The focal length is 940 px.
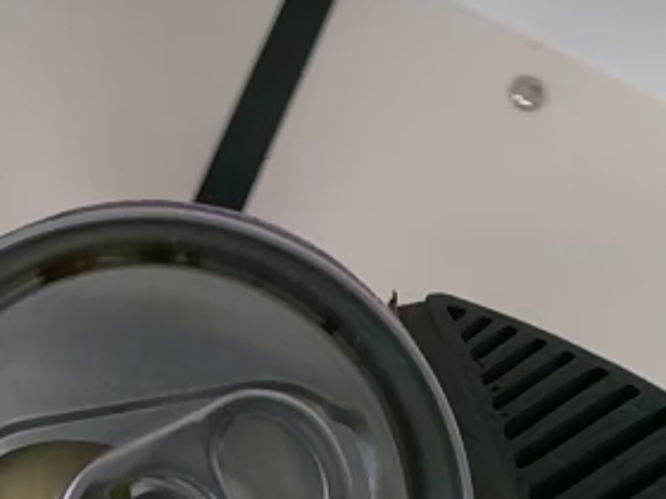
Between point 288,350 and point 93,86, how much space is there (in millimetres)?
263

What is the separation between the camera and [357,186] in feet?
1.107

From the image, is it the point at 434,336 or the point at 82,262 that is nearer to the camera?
the point at 82,262

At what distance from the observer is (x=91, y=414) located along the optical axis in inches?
3.10

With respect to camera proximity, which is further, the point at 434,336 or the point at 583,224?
the point at 583,224

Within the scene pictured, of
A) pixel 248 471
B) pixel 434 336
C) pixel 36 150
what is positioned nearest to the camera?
pixel 248 471

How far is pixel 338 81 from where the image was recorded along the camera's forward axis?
34.2 cm

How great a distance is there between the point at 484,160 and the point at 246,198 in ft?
0.290

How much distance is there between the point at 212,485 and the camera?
7.8 cm

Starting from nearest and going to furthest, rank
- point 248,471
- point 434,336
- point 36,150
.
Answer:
point 248,471 < point 434,336 < point 36,150

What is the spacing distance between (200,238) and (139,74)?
10.20 inches

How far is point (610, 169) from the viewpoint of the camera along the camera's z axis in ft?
1.171

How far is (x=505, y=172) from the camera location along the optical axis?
349 mm

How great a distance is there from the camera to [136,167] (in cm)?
32.3

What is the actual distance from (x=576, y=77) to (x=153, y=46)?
157mm

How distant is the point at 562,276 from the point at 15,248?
0.953 feet

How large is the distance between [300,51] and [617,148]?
0.403 feet

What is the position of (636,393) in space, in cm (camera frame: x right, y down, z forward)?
(3.0, 1.4, 9.5)

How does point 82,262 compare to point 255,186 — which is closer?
point 82,262

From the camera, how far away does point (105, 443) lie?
0.078 m

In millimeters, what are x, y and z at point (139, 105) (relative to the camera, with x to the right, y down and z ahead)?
(-69, -51, 326)

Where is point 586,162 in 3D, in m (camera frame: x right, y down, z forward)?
(0.092, -0.032, 0.356)

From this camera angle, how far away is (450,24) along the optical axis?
0.353 metres
